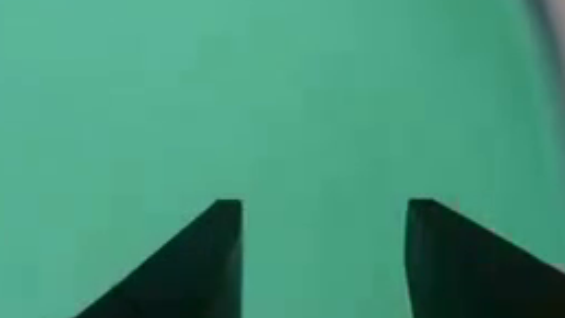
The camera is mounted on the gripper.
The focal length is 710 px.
Of point (421,301) and point (171,196), which one is farther from the camera?
=> Between point (421,301) and point (171,196), the one that lies farther from the camera is point (171,196).
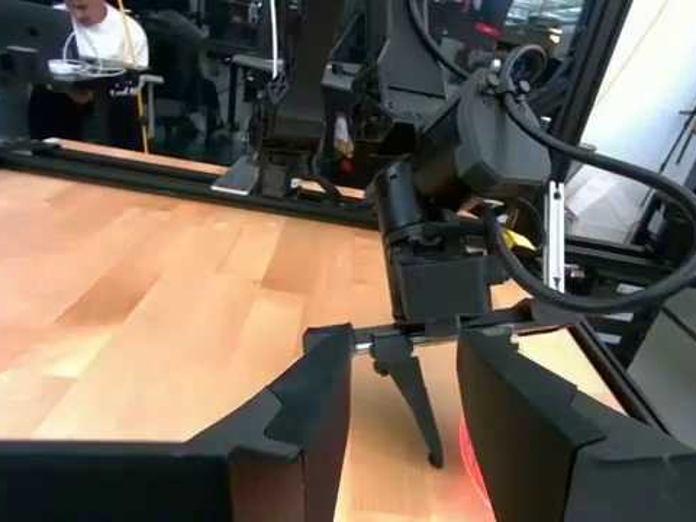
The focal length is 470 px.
Of point (132,48) and point (321,209), which one is farther from the camera?
=> Between point (132,48) and point (321,209), the one that lies farther from the camera is point (132,48).
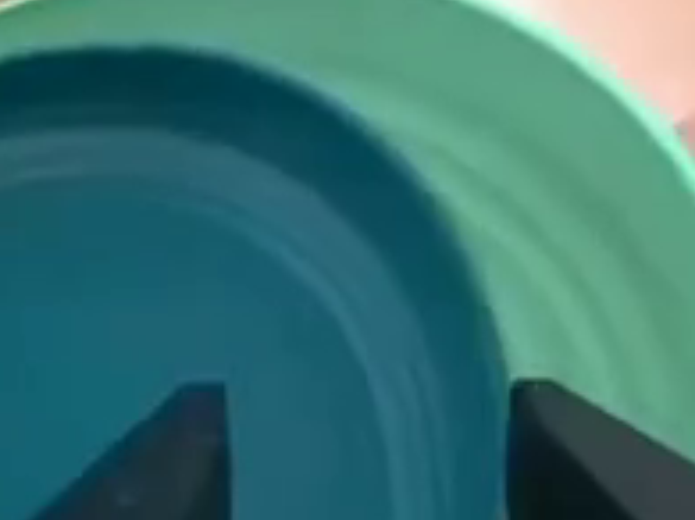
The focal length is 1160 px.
Of point (621,243) and point (105,365), which one is farther from the camera?
=> Between point (621,243) and point (105,365), the one that lies farther from the camera is point (105,365).
